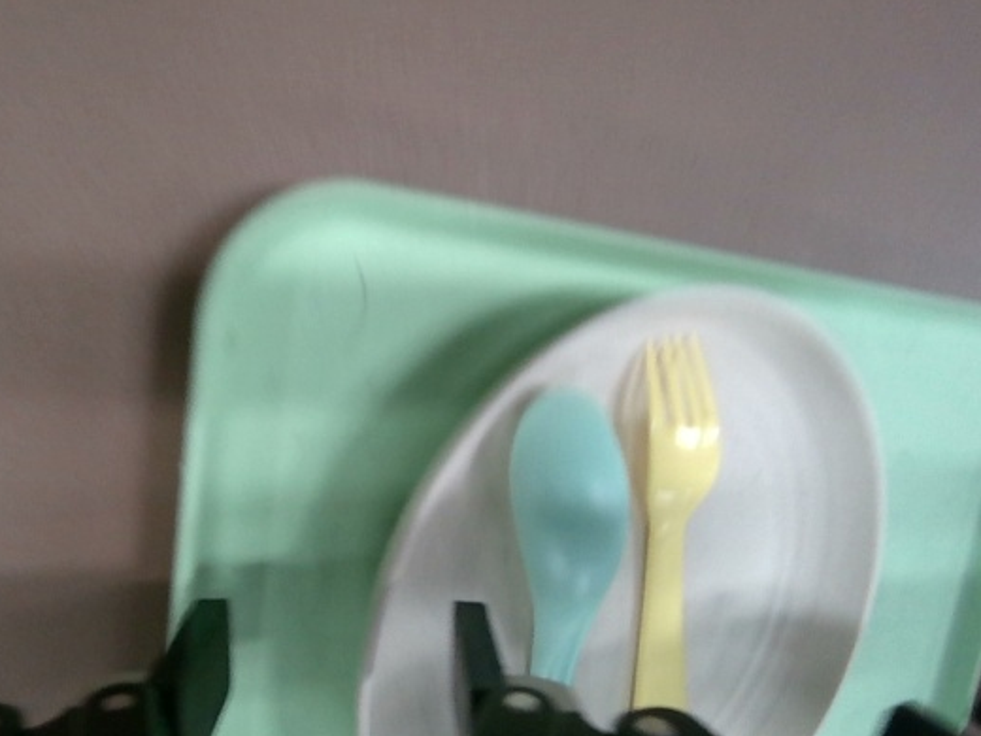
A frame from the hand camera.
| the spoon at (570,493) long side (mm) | 60 |
